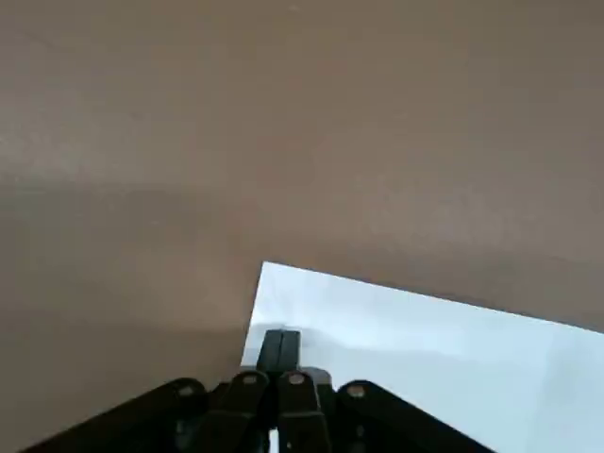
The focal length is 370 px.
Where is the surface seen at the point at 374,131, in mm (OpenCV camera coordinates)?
(31, -45, 163)

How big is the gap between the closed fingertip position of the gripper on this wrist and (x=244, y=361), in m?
0.018

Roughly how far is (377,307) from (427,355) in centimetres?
3.2

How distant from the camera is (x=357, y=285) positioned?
0.161m

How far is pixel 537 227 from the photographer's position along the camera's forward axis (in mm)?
171

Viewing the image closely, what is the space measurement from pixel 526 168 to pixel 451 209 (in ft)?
0.137

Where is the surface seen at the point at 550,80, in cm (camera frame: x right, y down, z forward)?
(11.6, -7.1, 17.1)

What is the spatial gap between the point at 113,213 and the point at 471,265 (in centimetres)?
15.9

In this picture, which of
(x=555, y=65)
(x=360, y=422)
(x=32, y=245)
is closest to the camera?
(x=360, y=422)

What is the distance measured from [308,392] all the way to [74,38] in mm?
165

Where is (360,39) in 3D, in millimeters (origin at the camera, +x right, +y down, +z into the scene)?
(26, -86, 162)

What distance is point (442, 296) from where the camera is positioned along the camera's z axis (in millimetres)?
167

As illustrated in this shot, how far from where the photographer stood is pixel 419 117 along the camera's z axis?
0.541ft

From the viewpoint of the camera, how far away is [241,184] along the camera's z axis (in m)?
0.158

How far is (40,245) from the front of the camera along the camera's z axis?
0.492 ft

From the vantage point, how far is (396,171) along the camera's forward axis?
164mm

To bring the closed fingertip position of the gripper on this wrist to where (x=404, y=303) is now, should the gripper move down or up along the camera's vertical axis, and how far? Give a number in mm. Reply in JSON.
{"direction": "up", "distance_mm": 19}

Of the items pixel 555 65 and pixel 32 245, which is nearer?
pixel 32 245

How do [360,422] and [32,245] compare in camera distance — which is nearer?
[360,422]

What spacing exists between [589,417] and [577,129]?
0.136 metres

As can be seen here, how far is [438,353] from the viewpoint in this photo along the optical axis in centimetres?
16.4

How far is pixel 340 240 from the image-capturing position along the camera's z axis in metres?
0.162

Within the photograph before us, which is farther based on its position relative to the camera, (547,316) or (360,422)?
(547,316)

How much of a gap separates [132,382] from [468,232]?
0.162 meters

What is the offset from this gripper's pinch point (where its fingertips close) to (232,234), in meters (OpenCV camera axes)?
(-0.022, -0.049, 0.002)

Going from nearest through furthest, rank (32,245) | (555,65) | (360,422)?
(360,422) < (32,245) < (555,65)

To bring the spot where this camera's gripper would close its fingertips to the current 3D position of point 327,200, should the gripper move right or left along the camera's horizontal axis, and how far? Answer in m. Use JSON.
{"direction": "right", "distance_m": 0.019}
